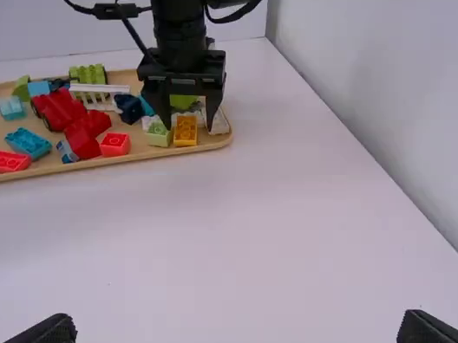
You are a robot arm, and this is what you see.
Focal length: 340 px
Sweeping a sheet leftward across the whole view, which ends up covered last: the light green block seen at (21, 87) or the boxy yellow block seen at (186, 124)? -> The light green block.
Which should a helper touch first if told to work through the objects from right to left in this photo, the light green block seen at (21, 87) or the pale green block seen at (160, 137)? -> The pale green block.
Compared with the left side of the image, does the right side show more or less of the pale green block seen at (160, 137)? -> Less.
